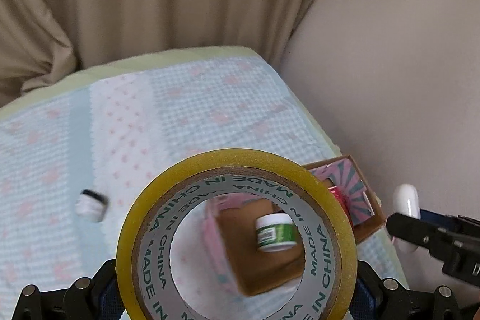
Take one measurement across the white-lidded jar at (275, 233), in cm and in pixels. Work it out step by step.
True size ≈ 6.8 cm
Endpoints: (273, 213), (278, 251)
Size in the image = sqrt((278 - 273)^2 + (251 - 213)^2) = 38 px
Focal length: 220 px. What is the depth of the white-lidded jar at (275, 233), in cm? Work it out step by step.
Distance from the camera = focal length * true size / size in the image = 220 * 6.8 / 38 = 39.4 cm
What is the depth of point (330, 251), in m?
0.086
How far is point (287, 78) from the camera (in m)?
0.870
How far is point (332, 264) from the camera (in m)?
0.084
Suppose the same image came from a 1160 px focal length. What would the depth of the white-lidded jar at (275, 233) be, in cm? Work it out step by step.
Distance from the camera = focal length * true size / size in the image = 1160 * 6.8 / 38 = 207.6 cm
